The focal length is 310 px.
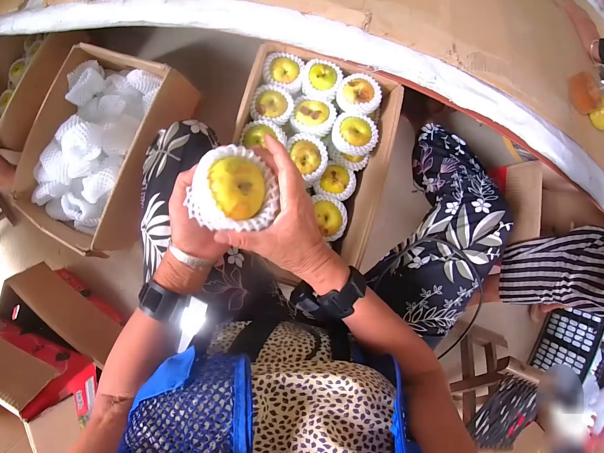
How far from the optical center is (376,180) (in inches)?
20.53

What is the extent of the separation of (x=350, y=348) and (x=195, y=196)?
0.800 feet

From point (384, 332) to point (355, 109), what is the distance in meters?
0.384

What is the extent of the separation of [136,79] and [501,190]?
2.964 feet

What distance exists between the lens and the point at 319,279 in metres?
0.321

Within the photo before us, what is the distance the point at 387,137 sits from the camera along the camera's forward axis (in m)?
0.509

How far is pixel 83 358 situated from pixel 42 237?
1.554ft

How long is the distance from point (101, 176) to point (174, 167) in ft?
0.688

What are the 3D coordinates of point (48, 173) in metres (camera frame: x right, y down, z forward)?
(-0.491, -0.105, 0.447)

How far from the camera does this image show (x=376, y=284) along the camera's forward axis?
0.433 meters

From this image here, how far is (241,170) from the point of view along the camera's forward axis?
28.3cm

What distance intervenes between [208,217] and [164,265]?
0.244ft

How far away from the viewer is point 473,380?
65.2 centimetres

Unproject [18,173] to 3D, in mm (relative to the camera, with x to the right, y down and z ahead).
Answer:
(-610, -118, 450)

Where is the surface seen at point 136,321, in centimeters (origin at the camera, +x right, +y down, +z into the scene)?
(-17.4, 10.4, 28.4)

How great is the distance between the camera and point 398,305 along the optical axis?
0.413m

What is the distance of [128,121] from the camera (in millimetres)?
540

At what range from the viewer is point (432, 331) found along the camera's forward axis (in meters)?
0.402
